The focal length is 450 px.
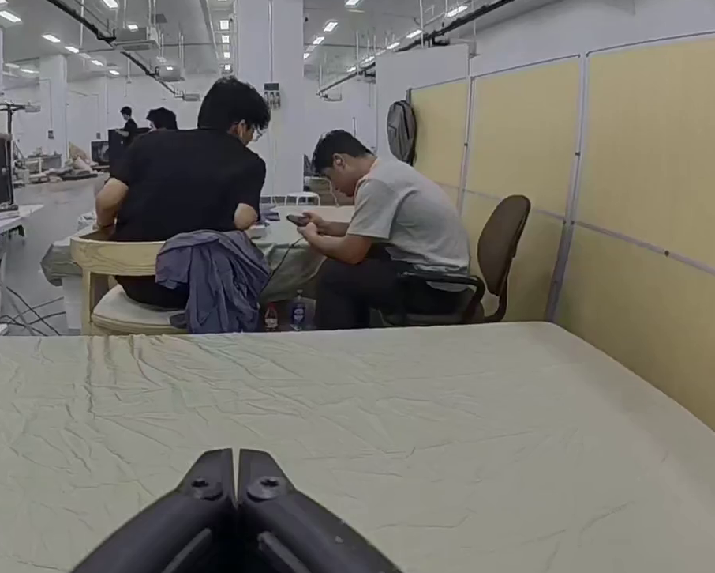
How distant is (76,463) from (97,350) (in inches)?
16.48

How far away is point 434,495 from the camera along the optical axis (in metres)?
0.643

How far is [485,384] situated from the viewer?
972 mm

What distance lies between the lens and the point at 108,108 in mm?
6330

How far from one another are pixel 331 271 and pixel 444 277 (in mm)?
411

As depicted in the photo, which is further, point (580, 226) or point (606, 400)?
point (580, 226)

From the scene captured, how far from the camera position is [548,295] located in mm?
1828

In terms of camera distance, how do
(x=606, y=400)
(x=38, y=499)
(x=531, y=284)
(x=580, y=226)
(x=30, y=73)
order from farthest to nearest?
1. (x=30, y=73)
2. (x=531, y=284)
3. (x=580, y=226)
4. (x=606, y=400)
5. (x=38, y=499)

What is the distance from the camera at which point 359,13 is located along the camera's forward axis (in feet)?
22.278

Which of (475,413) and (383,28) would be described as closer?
(475,413)

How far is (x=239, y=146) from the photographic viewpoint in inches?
54.48

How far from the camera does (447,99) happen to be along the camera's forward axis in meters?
2.724

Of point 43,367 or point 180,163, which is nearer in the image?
point 43,367

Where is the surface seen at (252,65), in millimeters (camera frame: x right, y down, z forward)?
(-1379, -3165, 5784)

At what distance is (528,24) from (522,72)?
629.5 cm

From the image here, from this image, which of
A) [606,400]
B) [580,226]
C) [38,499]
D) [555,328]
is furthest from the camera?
[580,226]

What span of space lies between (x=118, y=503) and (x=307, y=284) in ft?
5.393

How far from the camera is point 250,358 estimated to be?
1.000 metres

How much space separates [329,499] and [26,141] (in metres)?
7.979

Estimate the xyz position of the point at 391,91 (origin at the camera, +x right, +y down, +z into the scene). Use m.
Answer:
(0.337, -1.606, 3.539)

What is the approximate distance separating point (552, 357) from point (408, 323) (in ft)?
2.052

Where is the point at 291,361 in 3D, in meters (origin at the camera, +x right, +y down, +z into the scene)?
(-0.147, 0.173, 1.014)

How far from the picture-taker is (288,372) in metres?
0.957
